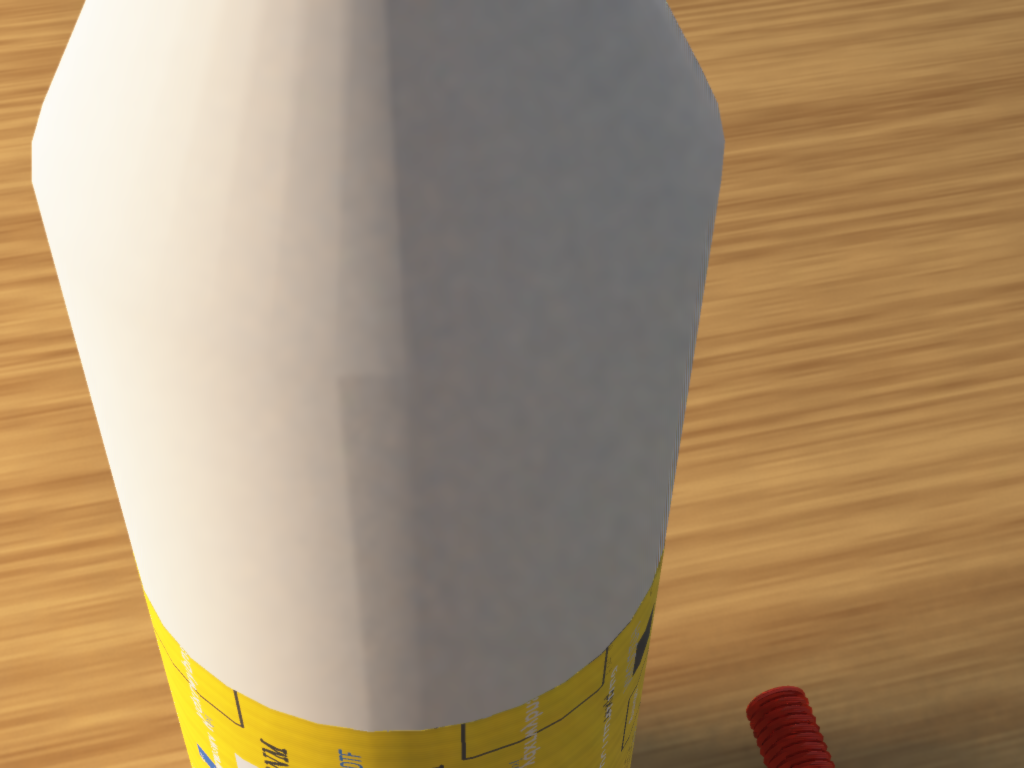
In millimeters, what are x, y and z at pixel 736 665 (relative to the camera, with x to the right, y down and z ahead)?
(60, 75, 417)

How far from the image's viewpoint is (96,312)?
183 mm

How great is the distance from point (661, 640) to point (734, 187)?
191 millimetres

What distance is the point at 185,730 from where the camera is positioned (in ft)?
0.888

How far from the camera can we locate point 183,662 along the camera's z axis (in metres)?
0.241

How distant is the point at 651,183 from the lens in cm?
17.9

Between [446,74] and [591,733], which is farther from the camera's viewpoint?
[591,733]

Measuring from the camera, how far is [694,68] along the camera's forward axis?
0.641 feet

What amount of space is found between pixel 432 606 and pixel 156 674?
0.228m

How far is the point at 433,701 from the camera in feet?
0.732

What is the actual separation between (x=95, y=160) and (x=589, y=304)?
58mm

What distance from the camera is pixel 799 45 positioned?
604 millimetres

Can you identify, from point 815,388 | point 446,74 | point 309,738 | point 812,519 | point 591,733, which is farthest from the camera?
point 815,388

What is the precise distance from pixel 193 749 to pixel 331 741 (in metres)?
0.050

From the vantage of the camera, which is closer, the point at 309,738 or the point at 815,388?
the point at 309,738

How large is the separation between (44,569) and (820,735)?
8.47 inches

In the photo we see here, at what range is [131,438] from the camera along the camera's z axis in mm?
199

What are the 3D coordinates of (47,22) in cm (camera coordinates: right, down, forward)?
(-18.1, -14.1, 60.5)

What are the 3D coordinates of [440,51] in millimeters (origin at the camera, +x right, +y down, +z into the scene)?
(-7, -34, 160)

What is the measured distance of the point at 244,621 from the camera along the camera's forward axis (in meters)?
0.215

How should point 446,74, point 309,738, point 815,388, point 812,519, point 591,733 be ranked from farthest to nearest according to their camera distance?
point 815,388
point 812,519
point 591,733
point 309,738
point 446,74
